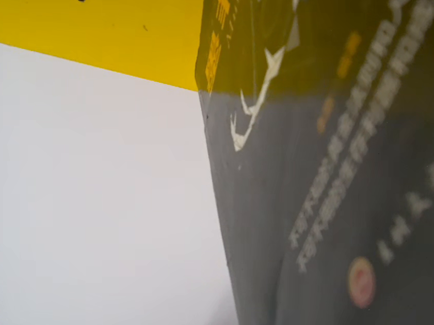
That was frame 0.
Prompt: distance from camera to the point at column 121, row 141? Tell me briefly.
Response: Somewhere near 33.4 centimetres.

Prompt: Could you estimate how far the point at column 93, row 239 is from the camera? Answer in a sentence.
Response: It's roughly 40.0 centimetres from the lens.

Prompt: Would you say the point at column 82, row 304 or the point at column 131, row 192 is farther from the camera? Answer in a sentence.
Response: That's the point at column 82, row 304.

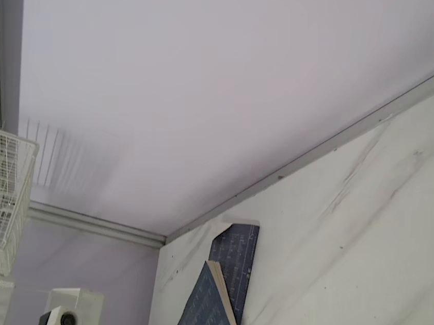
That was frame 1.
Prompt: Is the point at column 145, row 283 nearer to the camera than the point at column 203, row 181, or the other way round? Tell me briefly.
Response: The point at column 203, row 181, I think.

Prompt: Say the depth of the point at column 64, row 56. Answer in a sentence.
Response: The camera is 39.9 centimetres from the point at column 64, row 56.

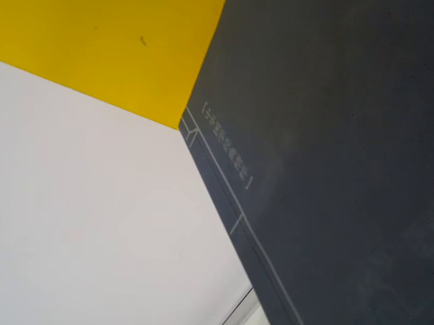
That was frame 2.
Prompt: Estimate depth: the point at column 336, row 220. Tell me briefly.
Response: 7.6 centimetres.

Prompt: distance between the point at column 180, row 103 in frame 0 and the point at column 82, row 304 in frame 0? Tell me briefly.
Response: About 31.0 centimetres apart.

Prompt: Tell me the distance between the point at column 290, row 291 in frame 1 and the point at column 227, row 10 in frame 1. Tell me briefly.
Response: Roughly 29.9 centimetres.

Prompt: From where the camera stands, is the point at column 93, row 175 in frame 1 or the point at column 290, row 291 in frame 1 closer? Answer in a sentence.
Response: That's the point at column 290, row 291 in frame 1.

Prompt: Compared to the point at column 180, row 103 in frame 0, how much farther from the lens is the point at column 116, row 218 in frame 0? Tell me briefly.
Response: By about 6.6 centimetres.

